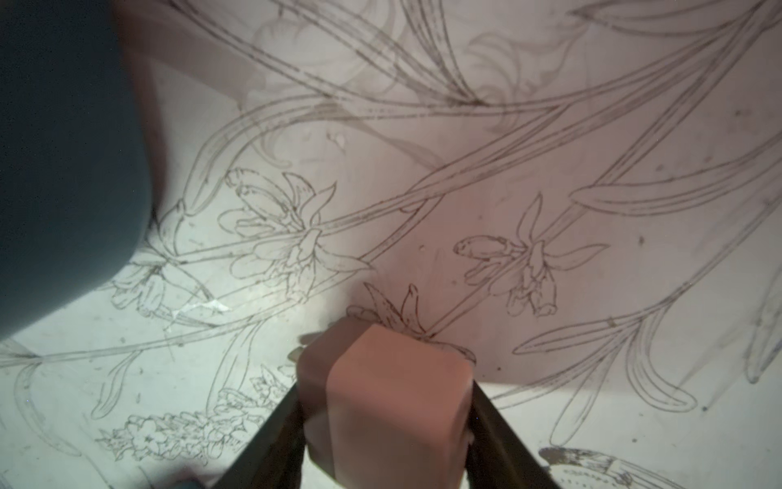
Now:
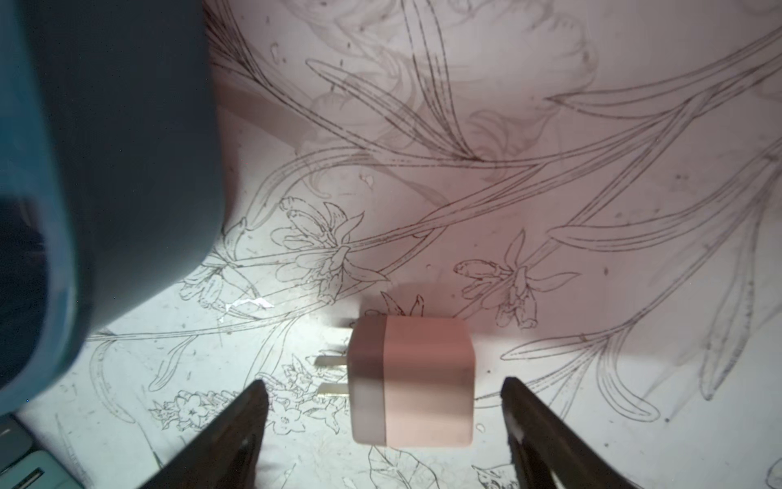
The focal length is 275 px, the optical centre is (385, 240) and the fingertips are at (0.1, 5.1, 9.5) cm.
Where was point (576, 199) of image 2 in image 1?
[608, 150]
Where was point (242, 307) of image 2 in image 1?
[193, 313]
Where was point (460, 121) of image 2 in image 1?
[457, 50]
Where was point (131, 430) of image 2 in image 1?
[78, 464]
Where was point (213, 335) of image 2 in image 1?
[161, 349]
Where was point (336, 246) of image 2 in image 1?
[304, 230]
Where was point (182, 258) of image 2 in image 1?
[98, 255]
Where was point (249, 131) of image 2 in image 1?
[174, 80]
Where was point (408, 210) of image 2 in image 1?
[393, 177]
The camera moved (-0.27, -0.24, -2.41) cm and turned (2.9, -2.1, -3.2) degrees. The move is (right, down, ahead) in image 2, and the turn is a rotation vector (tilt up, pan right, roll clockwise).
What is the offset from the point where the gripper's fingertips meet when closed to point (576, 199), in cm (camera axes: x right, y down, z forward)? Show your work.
Match in image 1: (608, 150)
Lens distortion: small
Corrected for the turn = (608, 150) rotated by (-2.9, 2.1, 3.2) degrees = (626, 176)
Parallax in x = 626 - 576 = 50 px
Pixels from centre = 626 - 385 = 241 px
Depth = (focal length * move right - pixels from centre * move ahead) / parallax = (275 * (-0.27) - 241 * (-2.41)) / 50 = (-74.25 - (-580.81)) / 50 = 506.56 / 50 = 10.1 cm
Right of the camera = (x - centre x) * depth / focal length = (576 - 385) * 10.1 / 275 = 7.0 cm
Down from the camera = (y - centre y) * depth / focal length = (199 - 240) * 10.1 / 275 = -1.5 cm
From the fingertips = (right, down, depth) - fingertips = (7.0, -1.5, 10.1) - (0.1, 5.1, 9.5) = (6.9, -6.6, 0.6) cm
If I closed now, would that point be between the fingertips? no
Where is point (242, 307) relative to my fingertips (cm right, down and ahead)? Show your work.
Match in image 1: (193, 313)
Lens distortion: small
Corrected for the turn = (193, 313) rotated by (-2.9, 2.1, 3.2) degrees = (201, 316)
Parallax in x = 201 - 242 = -41 px
Pixels from centre = 201 - 385 = -184 px
Depth = (focal length * move right - pixels from centre * move ahead) / parallax = (275 * (-0.27) - (-184) * (-2.41)) / (-41) = (-74.25 - 443.44) / (-41) = -517.69 / (-41) = 12.6 cm
Right of the camera ~ -6.5 cm
Down from the camera ~ 2.9 cm
From the fingertips = (right, down, depth) - fingertips = (-6.5, 2.9, 12.6) - (0.1, 5.1, 9.5) = (-6.6, -2.2, 3.1) cm
If I closed now, would that point be between the fingertips? no
